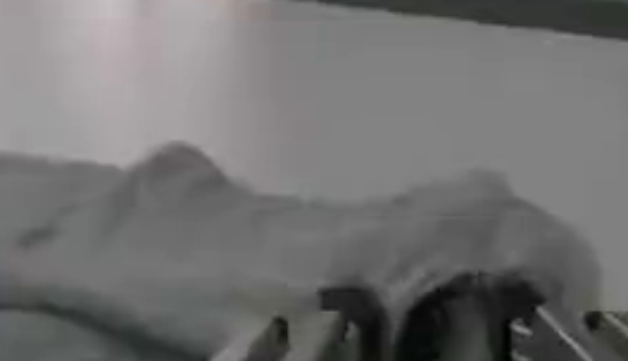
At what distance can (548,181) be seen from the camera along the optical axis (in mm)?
367

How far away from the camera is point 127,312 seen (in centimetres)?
25.8

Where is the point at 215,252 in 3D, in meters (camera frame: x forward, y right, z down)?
(0.302, -0.035, 0.027)

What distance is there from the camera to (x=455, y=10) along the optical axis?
1468 mm

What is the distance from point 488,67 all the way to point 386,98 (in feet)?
0.31

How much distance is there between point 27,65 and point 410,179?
24.5 cm

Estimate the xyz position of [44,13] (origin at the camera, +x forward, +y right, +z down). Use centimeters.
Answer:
(56.4, -18.4, -11.6)

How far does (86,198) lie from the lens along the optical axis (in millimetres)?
335

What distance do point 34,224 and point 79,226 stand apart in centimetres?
2.1

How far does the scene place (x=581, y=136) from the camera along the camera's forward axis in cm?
41.4

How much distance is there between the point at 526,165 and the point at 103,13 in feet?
1.09

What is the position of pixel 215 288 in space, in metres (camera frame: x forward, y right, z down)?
(0.263, -0.031, 0.035)

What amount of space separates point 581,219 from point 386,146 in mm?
106

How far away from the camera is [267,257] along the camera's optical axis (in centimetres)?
29.9

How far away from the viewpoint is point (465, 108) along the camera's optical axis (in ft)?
1.46

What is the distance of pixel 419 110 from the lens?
0.44 meters

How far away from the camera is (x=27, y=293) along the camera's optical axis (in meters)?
0.27
